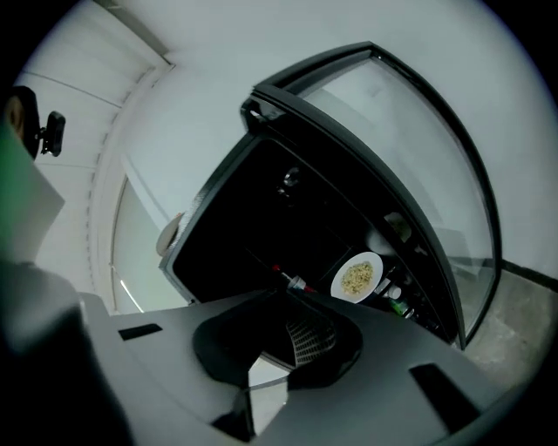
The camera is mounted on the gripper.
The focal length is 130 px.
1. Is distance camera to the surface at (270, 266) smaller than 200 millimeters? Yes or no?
No
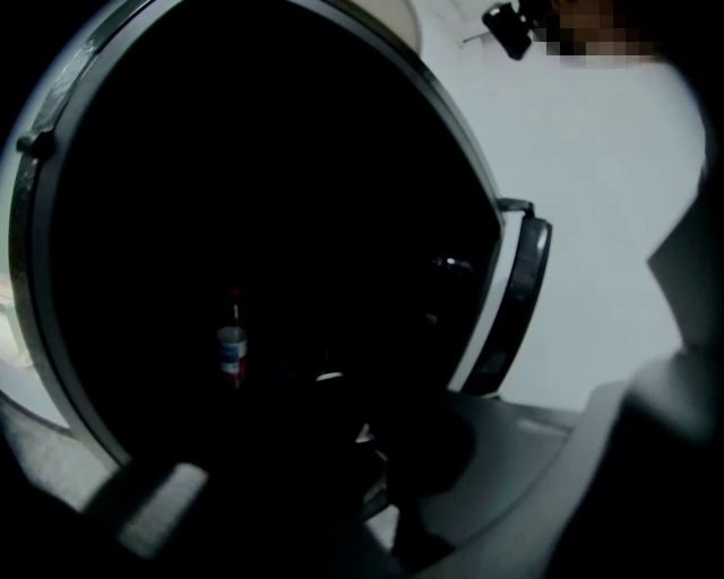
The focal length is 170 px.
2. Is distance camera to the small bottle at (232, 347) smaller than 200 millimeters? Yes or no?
No
